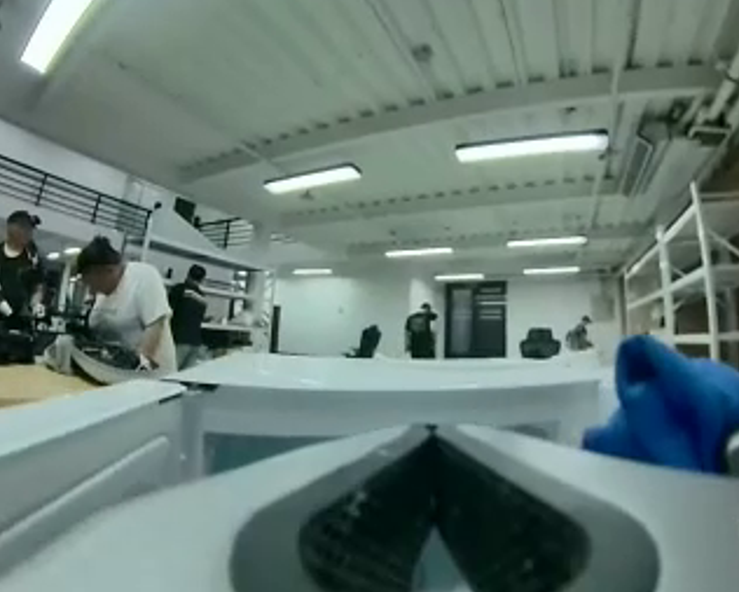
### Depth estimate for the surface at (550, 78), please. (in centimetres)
188.0 cm

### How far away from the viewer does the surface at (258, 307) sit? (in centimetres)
431.0 cm

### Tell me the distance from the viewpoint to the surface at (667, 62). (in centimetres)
145.3 cm

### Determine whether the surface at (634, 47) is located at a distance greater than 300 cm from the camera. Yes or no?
no

